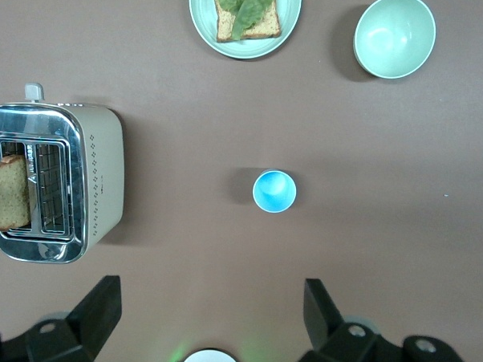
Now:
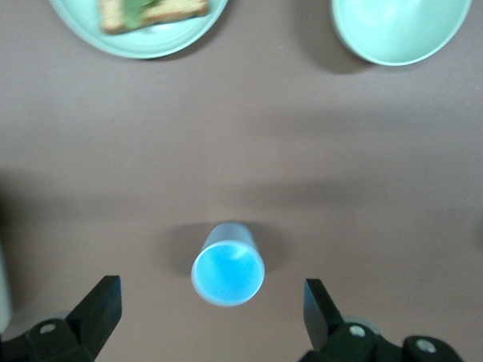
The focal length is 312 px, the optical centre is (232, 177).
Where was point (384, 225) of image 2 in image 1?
[374, 184]
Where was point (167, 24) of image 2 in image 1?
[254, 40]
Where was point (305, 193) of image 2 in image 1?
[324, 156]
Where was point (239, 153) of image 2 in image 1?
[285, 124]
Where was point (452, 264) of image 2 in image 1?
[417, 217]
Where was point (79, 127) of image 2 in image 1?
[189, 96]
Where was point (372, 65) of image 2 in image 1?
[375, 77]
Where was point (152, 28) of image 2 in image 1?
[244, 41]
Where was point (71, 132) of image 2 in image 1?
[183, 98]
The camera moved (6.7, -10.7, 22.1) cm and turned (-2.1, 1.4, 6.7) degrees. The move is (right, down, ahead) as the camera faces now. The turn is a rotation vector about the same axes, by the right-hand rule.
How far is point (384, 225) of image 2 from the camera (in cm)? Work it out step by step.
In image 1: (374, 184)
Lens distortion: small
Without the rotation = (374, 184) rotated by (2.1, -1.4, -6.7) degrees = (364, 157)
Disparity in y = 157 − 225 = -68 px
Pixels from centre = 157 − 177 = -20 px
Depth = (focal length × move down − pixels from centre × move ahead) / disparity = (312 × (-10.7) − (-20) × 22.1) / (-68) = (-3338.4 − (-442)) / (-68) = -2896.4 / (-68) = 42.6 cm
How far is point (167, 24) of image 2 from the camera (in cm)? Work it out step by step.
In image 1: (254, 40)
Lens distortion: small
Without the rotation = (254, 40) rotated by (2.1, -1.4, -6.7) degrees = (230, 25)
Disparity in x = 230 − 167 = 63 px
Pixels from centre = 230 − 232 = -2 px
Depth = (focal length × move right − pixels from centre × move ahead) / disparity = (312 × 6.7 − (-2) × 22.1) / 63 = (2090.4 − (-44.2)) / 63 = 2134.6 / 63 = 33.9 cm
